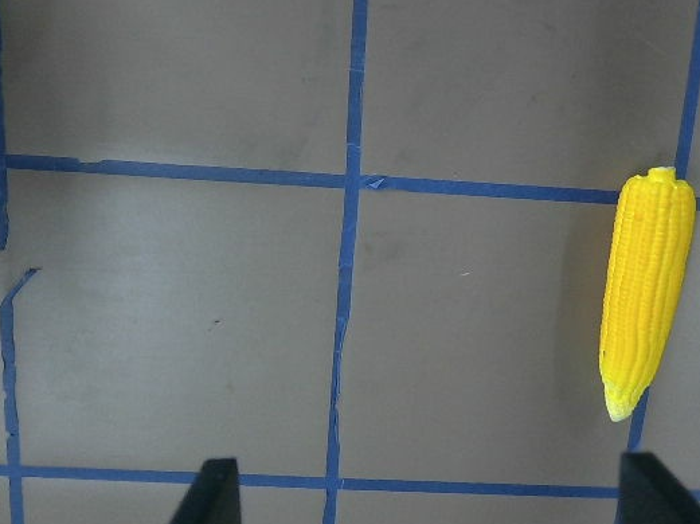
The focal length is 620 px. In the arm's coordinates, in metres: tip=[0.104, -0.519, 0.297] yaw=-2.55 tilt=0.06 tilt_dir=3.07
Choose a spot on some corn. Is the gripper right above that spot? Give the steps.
Corn: pixel (654, 215)
Where the gripper would land: (378, 266)
Error right in the image: about 0.182 m
Error up in the image: about 0.037 m
Image right, in the arm's axes = (cos(yaw), sin(yaw)) = (cos(-2.55), sin(-2.55)) = (-0.830, -0.558)
Image up, in the arm's axes = (-sin(yaw), cos(yaw)) = (0.558, -0.830)
Move = error right * image right + error up * image up = 0.182 * (-0.830, -0.558) + 0.037 * (0.558, -0.830) = (-0.130, -0.132) m
Goal = tip + move = (0.104, -0.519) + (-0.130, -0.132) = (-0.026, -0.651) m
Length of the move = sqrt((-0.130)^2 + (-0.132)^2) = 0.185 m
Lined up (within 0.02 m)? 0.185 >= 0.02, so no
